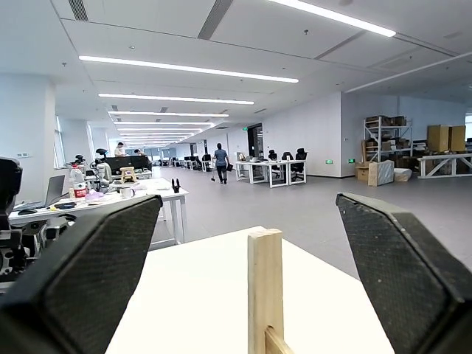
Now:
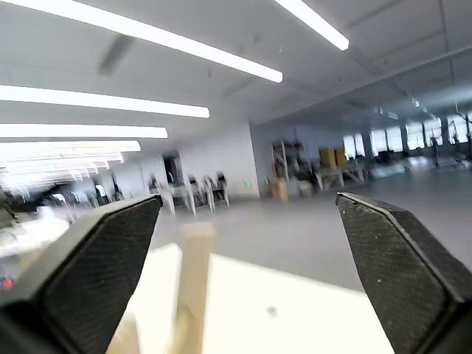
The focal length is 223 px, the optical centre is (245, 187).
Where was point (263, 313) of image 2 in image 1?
out of view
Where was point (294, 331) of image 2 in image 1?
out of view
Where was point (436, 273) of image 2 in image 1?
on the gripper
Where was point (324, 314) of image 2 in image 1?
out of view
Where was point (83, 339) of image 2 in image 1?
on the gripper
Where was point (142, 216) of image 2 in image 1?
on the gripper
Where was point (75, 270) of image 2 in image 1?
on the gripper
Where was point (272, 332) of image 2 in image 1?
out of view
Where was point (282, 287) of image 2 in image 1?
hidden
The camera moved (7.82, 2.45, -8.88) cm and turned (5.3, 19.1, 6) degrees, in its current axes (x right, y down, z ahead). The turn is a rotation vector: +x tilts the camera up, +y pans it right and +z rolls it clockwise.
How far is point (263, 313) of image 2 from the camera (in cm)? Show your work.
In image 1: out of view, so can't triangulate
Estimated depth ≈ 44.3 cm
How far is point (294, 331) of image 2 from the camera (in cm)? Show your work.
In image 1: out of view, so can't triangulate
Estimated depth ≈ 38.3 cm
